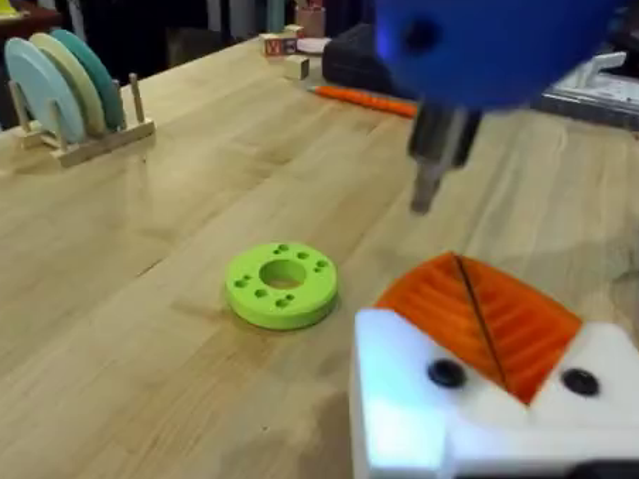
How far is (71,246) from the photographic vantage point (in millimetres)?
456

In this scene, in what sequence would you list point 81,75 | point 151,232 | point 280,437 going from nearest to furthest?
1. point 280,437
2. point 151,232
3. point 81,75

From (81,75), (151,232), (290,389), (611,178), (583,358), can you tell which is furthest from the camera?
(611,178)

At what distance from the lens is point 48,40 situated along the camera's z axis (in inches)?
21.36

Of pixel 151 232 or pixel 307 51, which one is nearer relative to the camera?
pixel 151 232

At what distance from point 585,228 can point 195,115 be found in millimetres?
502

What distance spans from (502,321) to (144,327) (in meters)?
0.30

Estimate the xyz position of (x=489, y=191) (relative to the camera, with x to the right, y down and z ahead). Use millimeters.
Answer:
(193, -54, 578)

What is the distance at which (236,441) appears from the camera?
0.31 metres

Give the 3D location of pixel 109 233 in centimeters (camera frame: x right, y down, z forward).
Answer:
(-19.1, -0.5, 47.4)

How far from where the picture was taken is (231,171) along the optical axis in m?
0.58

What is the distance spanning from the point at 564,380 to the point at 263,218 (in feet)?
1.35

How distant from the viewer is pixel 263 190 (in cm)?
55.2

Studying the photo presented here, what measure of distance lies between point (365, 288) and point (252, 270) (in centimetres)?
9.6

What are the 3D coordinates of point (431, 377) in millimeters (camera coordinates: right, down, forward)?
(25, 31, 113)

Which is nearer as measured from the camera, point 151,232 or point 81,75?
point 151,232

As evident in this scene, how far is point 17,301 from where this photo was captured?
39.8 centimetres

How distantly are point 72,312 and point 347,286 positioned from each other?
21.3cm

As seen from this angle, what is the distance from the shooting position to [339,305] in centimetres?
41.2

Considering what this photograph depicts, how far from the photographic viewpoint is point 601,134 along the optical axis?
0.73 m

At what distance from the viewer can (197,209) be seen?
515mm

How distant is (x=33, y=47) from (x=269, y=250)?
32.5 centimetres
